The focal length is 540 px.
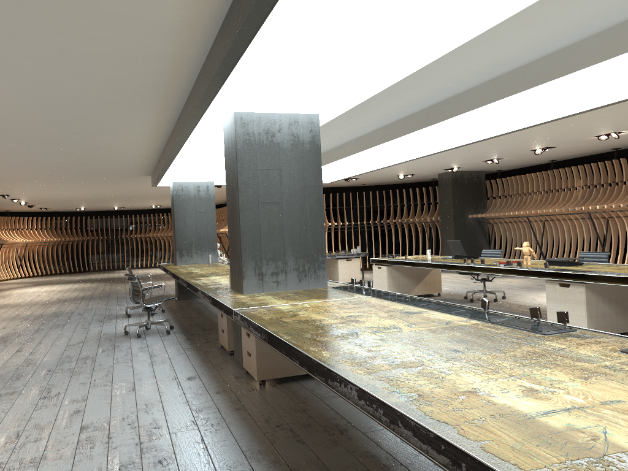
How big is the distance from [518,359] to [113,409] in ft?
10.7

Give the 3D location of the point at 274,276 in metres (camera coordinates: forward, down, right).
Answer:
(5.42, 0.51, -0.39)

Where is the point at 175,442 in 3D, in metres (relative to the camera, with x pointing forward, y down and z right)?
(3.53, 1.41, -0.90)

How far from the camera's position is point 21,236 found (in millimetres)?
21936

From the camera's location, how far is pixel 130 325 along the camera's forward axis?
767 cm

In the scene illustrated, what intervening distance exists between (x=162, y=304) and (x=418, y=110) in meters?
6.80

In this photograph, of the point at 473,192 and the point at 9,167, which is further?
the point at 473,192

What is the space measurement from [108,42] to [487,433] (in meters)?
3.69

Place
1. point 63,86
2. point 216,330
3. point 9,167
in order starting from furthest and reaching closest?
point 9,167 → point 216,330 → point 63,86

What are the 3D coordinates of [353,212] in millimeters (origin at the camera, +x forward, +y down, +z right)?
(21359, -536, 1554)

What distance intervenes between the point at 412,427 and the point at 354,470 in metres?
1.56

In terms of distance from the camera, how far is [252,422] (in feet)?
12.6

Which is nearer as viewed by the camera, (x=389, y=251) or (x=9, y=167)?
(x=9, y=167)

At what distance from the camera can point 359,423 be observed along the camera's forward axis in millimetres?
3710

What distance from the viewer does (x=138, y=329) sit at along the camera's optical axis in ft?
24.2

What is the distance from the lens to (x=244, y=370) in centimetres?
531

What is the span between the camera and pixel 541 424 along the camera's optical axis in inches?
61.1

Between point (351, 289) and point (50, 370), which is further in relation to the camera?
point (50, 370)

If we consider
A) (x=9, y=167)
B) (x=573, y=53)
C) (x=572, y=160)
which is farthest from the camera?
(x=572, y=160)

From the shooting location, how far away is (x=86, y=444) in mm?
3565

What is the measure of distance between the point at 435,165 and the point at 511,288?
3.71 meters

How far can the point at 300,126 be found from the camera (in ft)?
18.2

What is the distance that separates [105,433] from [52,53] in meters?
2.82
